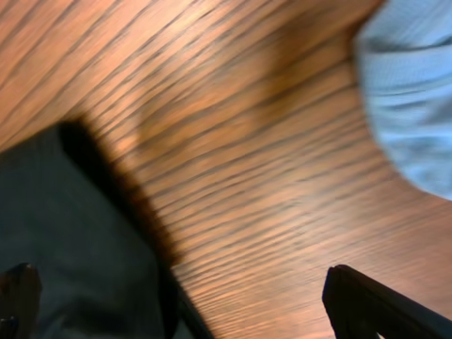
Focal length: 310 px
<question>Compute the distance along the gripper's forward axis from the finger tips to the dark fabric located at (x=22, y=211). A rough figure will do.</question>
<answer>~8 cm</answer>
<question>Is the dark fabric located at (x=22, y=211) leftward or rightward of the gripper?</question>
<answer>left</answer>
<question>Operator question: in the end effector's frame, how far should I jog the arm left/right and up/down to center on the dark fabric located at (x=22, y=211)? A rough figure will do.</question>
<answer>left by 10 cm, then down by 3 cm</answer>
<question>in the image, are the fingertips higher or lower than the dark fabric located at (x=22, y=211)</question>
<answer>lower</answer>
